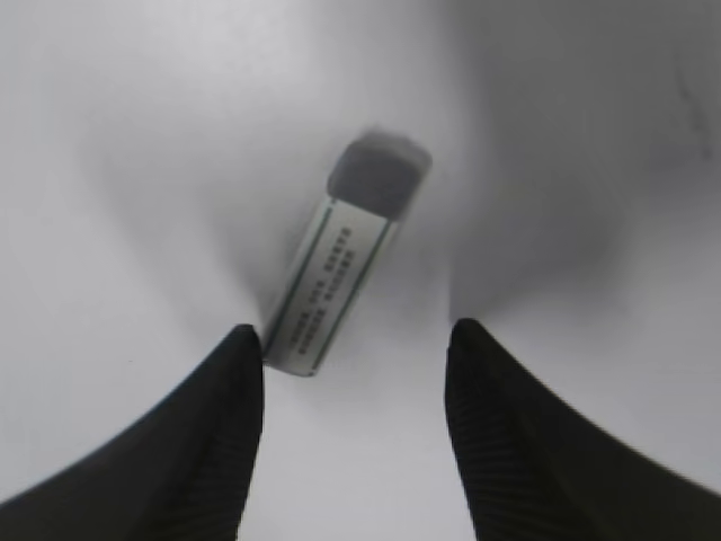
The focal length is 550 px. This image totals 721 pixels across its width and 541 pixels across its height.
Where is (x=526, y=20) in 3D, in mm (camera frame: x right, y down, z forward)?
(28, -39, 94)

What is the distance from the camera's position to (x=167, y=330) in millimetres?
125

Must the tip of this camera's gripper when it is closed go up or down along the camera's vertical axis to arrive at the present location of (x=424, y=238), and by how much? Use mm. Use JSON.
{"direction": "up", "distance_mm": 28}

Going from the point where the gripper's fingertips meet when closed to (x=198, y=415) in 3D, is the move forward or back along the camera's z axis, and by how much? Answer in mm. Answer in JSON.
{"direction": "back", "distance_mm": 38}

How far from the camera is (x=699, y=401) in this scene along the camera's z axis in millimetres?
136

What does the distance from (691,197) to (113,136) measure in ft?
0.366

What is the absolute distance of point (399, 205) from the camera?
0.102m

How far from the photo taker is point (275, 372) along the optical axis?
0.131 m

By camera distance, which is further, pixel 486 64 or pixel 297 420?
pixel 297 420

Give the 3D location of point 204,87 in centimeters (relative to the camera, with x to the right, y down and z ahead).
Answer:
(-2.8, -2.9, 9.9)

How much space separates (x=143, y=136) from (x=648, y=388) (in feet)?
0.413

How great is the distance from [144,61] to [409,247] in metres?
0.060

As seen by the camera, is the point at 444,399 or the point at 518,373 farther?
the point at 444,399

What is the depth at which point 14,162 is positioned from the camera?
0.347 feet

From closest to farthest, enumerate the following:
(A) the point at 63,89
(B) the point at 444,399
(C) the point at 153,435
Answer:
1. (C) the point at 153,435
2. (A) the point at 63,89
3. (B) the point at 444,399

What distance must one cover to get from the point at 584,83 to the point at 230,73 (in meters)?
0.063

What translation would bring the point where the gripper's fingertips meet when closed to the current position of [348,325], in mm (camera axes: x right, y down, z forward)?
(-2, -8, 3)

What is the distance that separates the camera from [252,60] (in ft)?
0.317

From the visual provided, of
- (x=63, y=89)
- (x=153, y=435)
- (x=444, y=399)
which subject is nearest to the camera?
(x=153, y=435)

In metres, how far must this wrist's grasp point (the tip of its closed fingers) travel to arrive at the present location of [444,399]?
0.022

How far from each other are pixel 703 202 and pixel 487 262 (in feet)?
0.142

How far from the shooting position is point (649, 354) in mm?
129

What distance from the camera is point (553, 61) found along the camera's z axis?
0.097 meters

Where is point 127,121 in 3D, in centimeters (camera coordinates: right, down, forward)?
(-4.3, -2.4, 10.2)

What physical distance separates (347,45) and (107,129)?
0.153 feet

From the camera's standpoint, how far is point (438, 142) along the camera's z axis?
104 millimetres

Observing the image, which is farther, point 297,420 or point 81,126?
point 297,420
